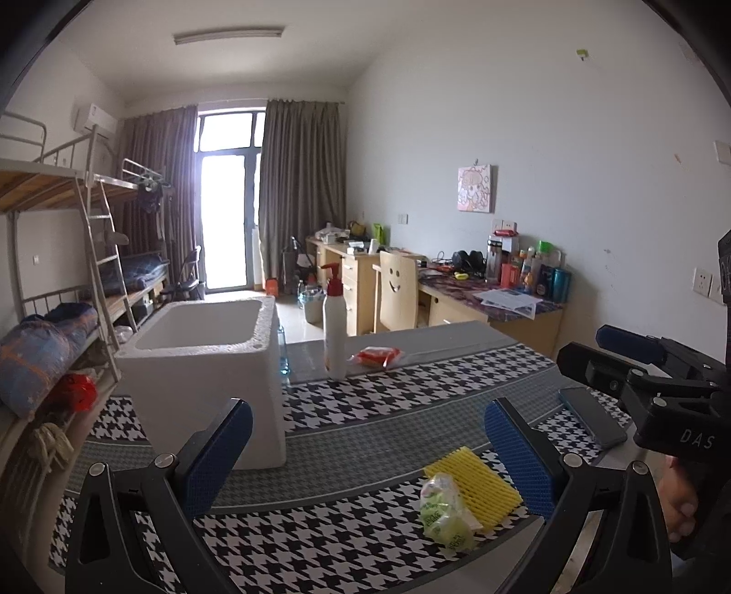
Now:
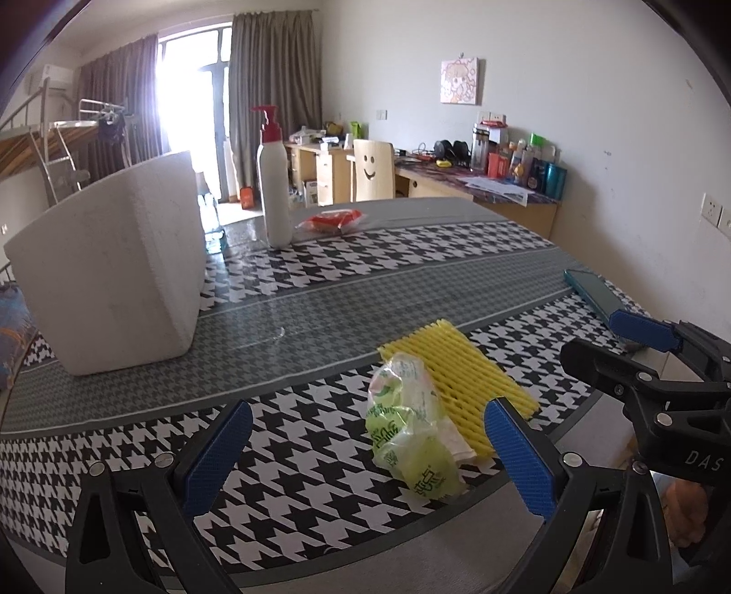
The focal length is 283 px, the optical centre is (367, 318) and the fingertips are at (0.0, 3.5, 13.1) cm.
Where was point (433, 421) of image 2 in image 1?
[459, 510]
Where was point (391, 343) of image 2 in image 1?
[431, 465]
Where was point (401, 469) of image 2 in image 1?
[442, 535]
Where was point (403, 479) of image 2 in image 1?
[441, 542]
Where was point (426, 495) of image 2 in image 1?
[455, 549]
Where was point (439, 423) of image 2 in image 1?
[462, 511]
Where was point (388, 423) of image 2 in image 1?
[435, 512]
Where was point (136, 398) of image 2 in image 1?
[244, 494]
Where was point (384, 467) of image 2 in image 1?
[430, 536]
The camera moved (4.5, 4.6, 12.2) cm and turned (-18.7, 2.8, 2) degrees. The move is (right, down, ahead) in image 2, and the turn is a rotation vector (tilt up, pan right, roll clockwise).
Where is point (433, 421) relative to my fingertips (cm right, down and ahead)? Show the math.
Same point in image 1: (459, 510)
Lens distortion: too large to triangulate
Estimated depth ≈ 13.3 cm
Right of the camera ≈ 3.3 cm
Down from the camera ≈ 5.2 cm
Offset = (right, down, depth) - fingertips = (3.3, 5.2, 13.3) - (0.0, 3.5, 13.1) = (3.3, 1.7, 0.2) cm
Between the fingers? maybe
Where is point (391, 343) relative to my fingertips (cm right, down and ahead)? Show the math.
Same point in image 1: (431, 465)
Lens distortion: too large to triangulate
Estimated depth ≈ 21.2 cm
Right of the camera = (x - centre x) · depth / focal length = (391 - 367) · 21.2 / 283 = 1.8 cm
Down from the camera = (y - centre y) · depth / focal length = (343 - 318) · 21.2 / 283 = 1.9 cm
Offset = (right, down, depth) - fingertips = (1.8, 1.9, 21.2) - (0.0, 3.5, 13.1) = (1.8, -1.6, 8.1) cm
Between the fingers? no
